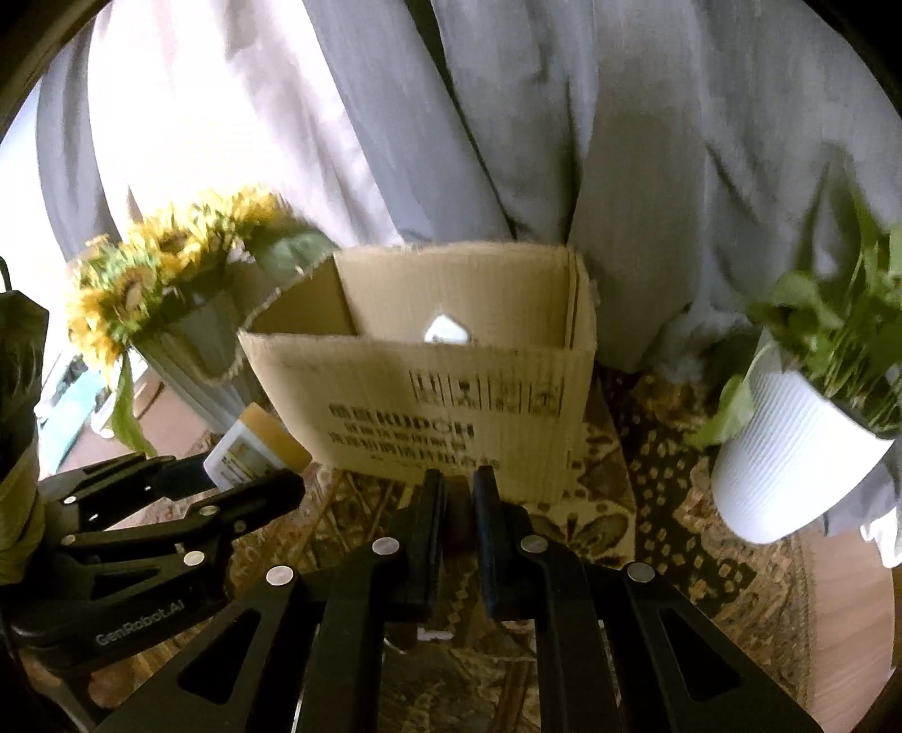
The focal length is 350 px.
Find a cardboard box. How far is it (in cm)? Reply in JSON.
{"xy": [343, 362], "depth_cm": 19.1}
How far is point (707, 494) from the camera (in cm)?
22.6
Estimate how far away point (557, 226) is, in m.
0.26
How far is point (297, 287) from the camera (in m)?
0.27
